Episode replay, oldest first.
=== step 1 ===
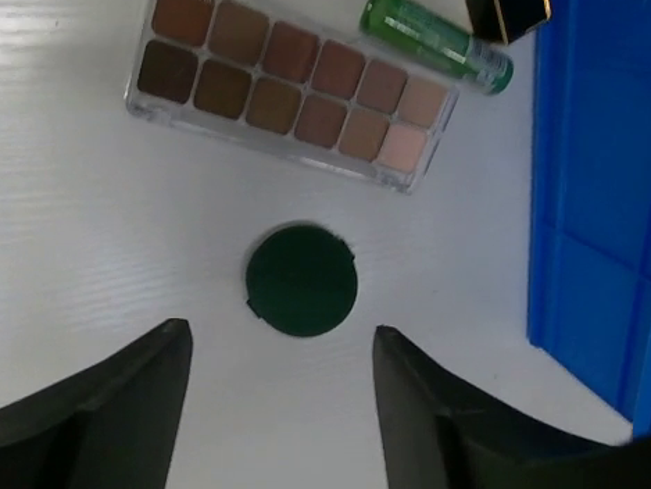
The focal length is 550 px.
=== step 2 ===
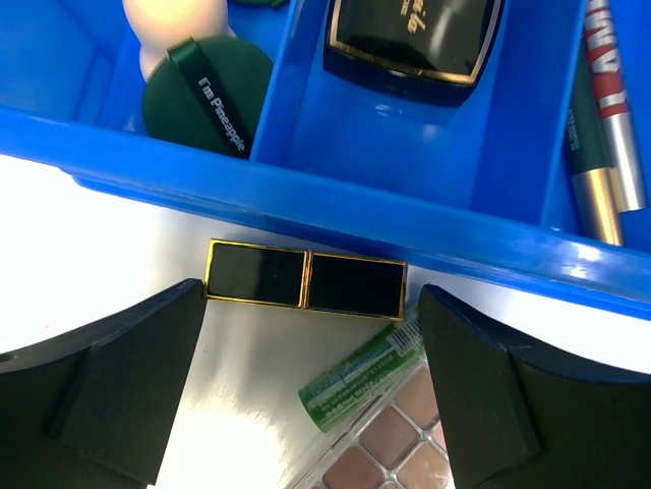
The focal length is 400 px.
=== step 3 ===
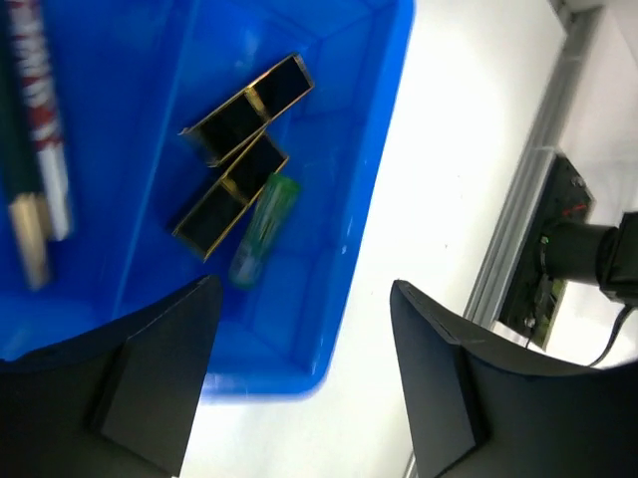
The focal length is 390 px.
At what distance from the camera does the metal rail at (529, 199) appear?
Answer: 40.7 cm
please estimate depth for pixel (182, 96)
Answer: 20.3 cm
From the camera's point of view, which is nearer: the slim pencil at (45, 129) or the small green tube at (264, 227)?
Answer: the slim pencil
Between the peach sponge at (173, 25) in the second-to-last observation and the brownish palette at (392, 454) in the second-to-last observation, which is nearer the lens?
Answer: the peach sponge
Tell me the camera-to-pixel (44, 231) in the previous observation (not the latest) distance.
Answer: 17.0 cm
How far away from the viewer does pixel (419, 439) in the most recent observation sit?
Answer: 10.4 cm
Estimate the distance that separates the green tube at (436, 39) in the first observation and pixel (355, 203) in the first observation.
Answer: 7.6 cm
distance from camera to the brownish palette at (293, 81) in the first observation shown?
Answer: 21.6 cm
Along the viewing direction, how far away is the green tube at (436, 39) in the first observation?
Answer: 22.0 cm
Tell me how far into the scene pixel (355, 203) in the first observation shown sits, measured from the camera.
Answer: 25.2 cm
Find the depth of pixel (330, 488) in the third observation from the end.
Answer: 32.6 cm
